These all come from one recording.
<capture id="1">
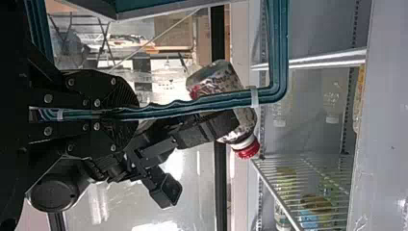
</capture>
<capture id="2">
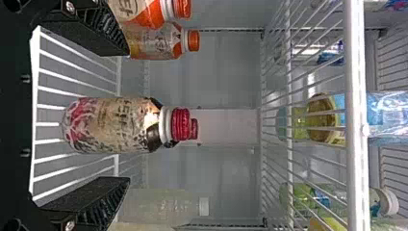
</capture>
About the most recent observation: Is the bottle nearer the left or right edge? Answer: left
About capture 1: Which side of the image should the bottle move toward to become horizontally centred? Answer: left
